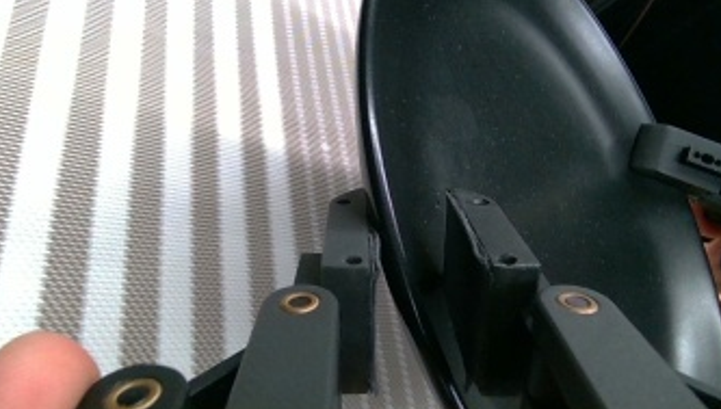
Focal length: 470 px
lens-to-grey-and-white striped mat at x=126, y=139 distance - 7.1 in
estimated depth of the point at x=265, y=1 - 10.8 in
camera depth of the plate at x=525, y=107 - 7.8 in
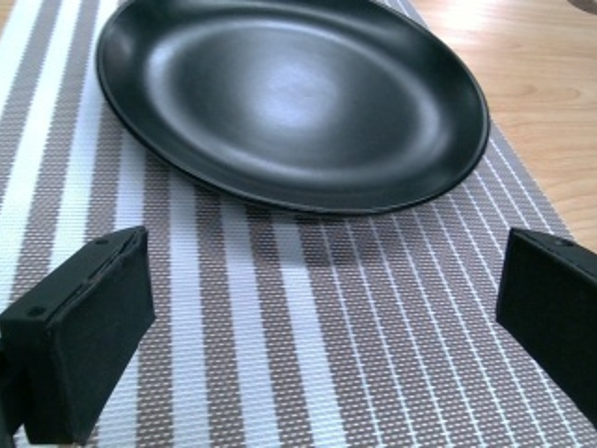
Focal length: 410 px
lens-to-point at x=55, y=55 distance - 8.8 in
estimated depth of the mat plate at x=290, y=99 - 9.5 in
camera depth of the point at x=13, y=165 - 6.9 in
